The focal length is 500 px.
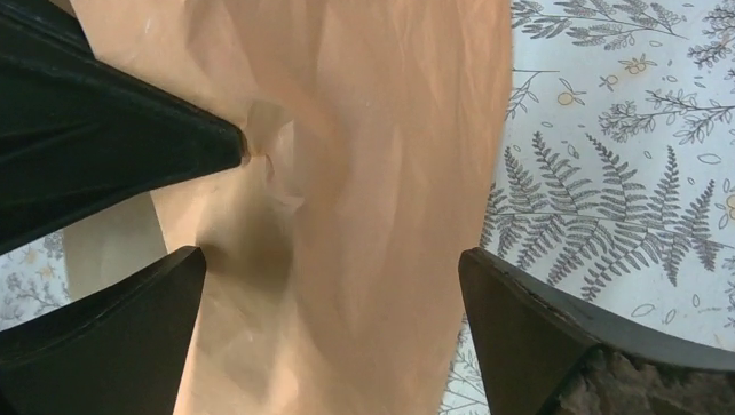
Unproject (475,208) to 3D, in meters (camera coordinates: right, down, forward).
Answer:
(0.066, 0.000, 0.310)

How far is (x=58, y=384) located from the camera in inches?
2.82

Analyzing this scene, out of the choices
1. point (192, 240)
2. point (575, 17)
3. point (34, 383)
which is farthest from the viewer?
point (575, 17)

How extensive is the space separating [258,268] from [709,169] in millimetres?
261

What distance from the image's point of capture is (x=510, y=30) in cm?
32.5

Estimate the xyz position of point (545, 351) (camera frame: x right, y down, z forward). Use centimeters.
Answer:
(3.3, 2.7, 9.5)

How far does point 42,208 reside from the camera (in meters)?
0.115

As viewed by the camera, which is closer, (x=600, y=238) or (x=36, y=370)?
(x=36, y=370)

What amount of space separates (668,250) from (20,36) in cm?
31.1

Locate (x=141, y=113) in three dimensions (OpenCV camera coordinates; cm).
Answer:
(-5.2, -2.1, 10.9)

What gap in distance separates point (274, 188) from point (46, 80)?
6.6 centimetres

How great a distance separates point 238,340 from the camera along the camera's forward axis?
0.544 feet

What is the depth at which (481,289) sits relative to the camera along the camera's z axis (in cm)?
13.6

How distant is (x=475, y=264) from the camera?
0.140m

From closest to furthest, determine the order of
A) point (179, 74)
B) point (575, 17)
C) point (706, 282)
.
point (179, 74) < point (706, 282) < point (575, 17)

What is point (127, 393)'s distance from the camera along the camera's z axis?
95 millimetres

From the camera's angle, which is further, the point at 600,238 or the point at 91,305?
the point at 600,238

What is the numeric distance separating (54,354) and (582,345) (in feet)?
0.267

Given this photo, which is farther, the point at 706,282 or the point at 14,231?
the point at 706,282

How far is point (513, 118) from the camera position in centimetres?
32.2

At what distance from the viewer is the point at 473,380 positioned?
31.2 cm

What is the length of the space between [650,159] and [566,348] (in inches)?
9.84
